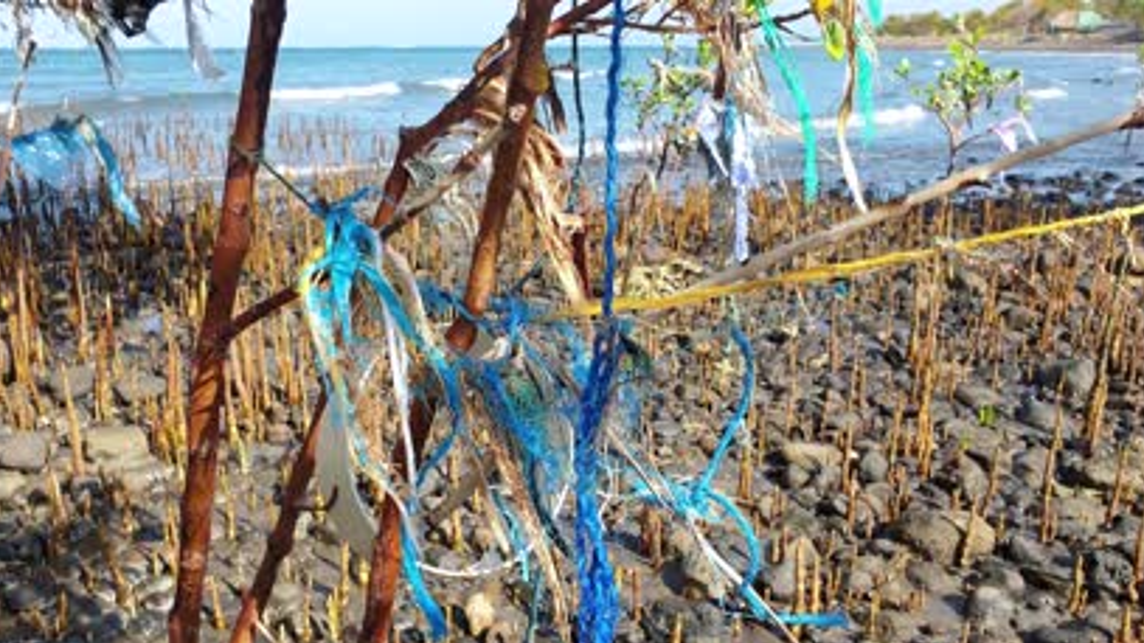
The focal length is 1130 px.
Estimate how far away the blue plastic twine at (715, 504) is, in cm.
145.1
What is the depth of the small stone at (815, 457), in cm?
496.9
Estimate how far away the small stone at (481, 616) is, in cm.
358.6
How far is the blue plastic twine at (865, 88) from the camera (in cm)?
114.3
